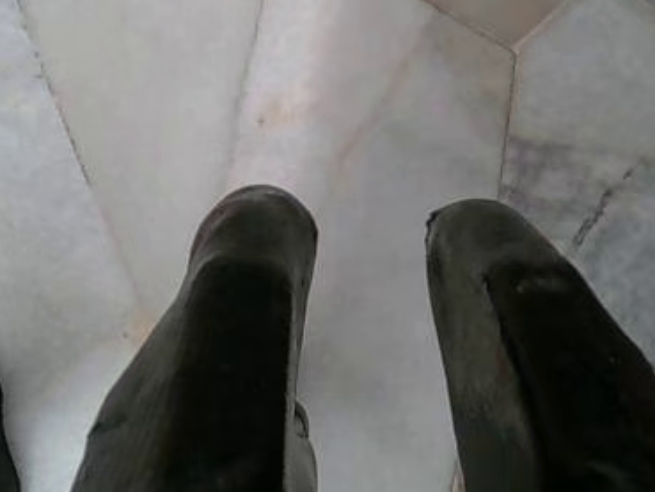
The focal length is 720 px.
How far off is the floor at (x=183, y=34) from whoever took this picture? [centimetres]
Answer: The floor at (x=183, y=34) sits about 63.1cm away.
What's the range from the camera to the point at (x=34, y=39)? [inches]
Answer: 24.7in.
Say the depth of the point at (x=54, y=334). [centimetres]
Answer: 63.9cm.
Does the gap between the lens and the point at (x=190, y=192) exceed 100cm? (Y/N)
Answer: N
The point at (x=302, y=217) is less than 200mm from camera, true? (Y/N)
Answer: Y
